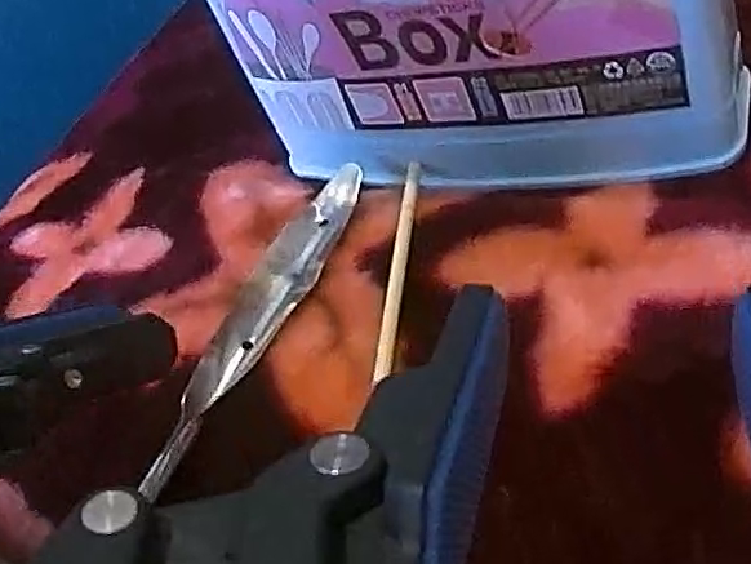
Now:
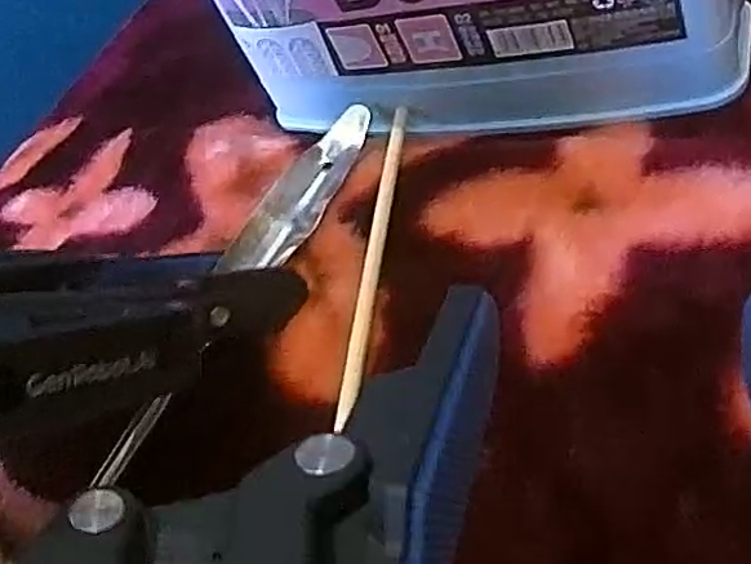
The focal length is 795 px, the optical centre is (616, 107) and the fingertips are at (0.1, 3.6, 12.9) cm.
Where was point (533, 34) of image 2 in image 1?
[545, 98]
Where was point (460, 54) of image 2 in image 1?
[474, 115]
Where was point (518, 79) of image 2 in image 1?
[529, 139]
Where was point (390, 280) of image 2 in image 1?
[408, 328]
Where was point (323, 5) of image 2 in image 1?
[343, 64]
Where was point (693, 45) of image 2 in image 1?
[696, 113]
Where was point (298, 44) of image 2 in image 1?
[316, 97]
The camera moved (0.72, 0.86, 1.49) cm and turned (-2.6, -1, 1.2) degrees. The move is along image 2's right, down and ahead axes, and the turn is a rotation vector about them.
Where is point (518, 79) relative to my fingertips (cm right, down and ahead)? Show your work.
Match in image 1: (529, 139)
Lens distortion: small
Corrected for the turn = (529, 139) rotated by (2.6, 1, -1.2) degrees = (543, 105)
Disparity in y = 105 − 79 = 26 px
Pixels from centre = 105 − 107 = -2 px
Depth = (focal length × move down − pixels from centre × move ahead) ÷ disparity = (795 × 0.86 − (-2) × 1.49) ÷ 26 = (683.7 − (-2.98)) ÷ 26 = 686.68 ÷ 26 = 26.4 cm
Right of the camera = (x − centre x) × depth ÷ focal length = (518 − 616) × 26.4 ÷ 795 = -3.3 cm
Down from the camera = (y − centre y) × depth ÷ focal length = (79 − 107) × 26.4 ÷ 795 = -0.9 cm
Offset = (right, down, depth) − fingertips = (-3.3, -0.9, 26.4) − (0.1, 3.6, 12.9) = (-3.4, -4.5, 13.5) cm
If I closed now, would that point be between the fingertips? no
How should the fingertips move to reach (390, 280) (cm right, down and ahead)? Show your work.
Match in image 1: (408, 328)
Lens distortion: large, but it mostly cancels out here
Corrected for the turn = (408, 328) rotated by (2.6, 1, -1.2) degrees = (429, 293)
Disparity in x = 429 − 390 = 39 px
Pixels from centre = 429 − 616 = -187 px
Depth = (focal length × move right − pixels from centre × move ahead) ÷ disparity = (795 × 0.72 − (-187) × 1.49) ÷ 39 = (572.4 − (-278.63)) ÷ 39 = 851.03 ÷ 39 = 21.8 cm
Right of the camera ≈ -6.5 cm
Down from the camera ≈ 5.0 cm
Offset = (right, down, depth) − fingertips = (-6.5, 5.0, 21.8) − (0.1, 3.6, 12.9) = (-6.6, 1.4, 8.9) cm
If I closed now, would that point be between the fingertips? no
